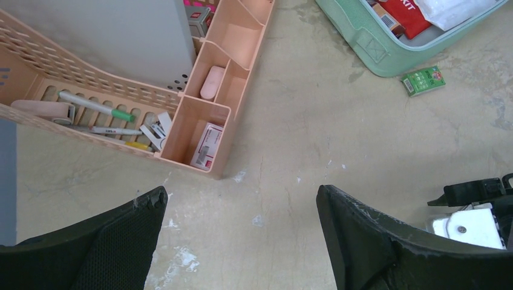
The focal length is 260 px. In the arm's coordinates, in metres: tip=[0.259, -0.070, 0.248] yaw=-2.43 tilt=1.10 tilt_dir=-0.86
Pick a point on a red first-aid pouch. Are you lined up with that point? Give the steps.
Red first-aid pouch: pixel (406, 18)
Where the gripper would land if lowered straight down: (253, 207)
Gap right in the picture ≈ 0.248 m
Gap up in the picture ≈ 0.298 m
Picture right, in the arm's axes = (cos(yaw), sin(yaw)) = (cos(-2.43), sin(-2.43)) = (-0.757, -0.653)
Picture up, in the arm's axes = (-sin(yaw), cos(yaw)) = (0.653, -0.757)
Move = gap right × picture right + gap up × picture up = 0.248 × (-0.757, -0.653) + 0.298 × (0.653, -0.757) = (0.007, -0.388) m
New position = tip + move = (0.259, -0.070) + (0.007, -0.388) = (0.266, -0.458) m
Length of the move = √(0.007² + (-0.388)²) = 0.388 m
Lined up (within 0.02 m)? 0.388 ≥ 0.02, so no
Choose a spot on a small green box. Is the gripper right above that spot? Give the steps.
Small green box: pixel (421, 81)
Where the gripper would land if lowered straight down: (253, 207)
Gap right in the picture ≈ 0.262 m
Gap up in the picture ≈ 0.192 m
Picture right, in the arm's axes = (cos(yaw), sin(yaw)) = (cos(-2.43), sin(-2.43)) = (-0.757, -0.653)
Picture up, in the arm's axes = (-sin(yaw), cos(yaw)) = (0.653, -0.757)
Move = gap right × picture right + gap up × picture up = 0.262 × (-0.757, -0.653) + 0.192 × (0.653, -0.757) = (-0.073, -0.316) m
New position = tip + move = (0.259, -0.070) + (-0.073, -0.316) = (0.186, -0.386) m
Length of the move = √((-0.073)² + (-0.316)²) = 0.324 m
Lined up (within 0.02 m)? 0.324 ≥ 0.02, so no
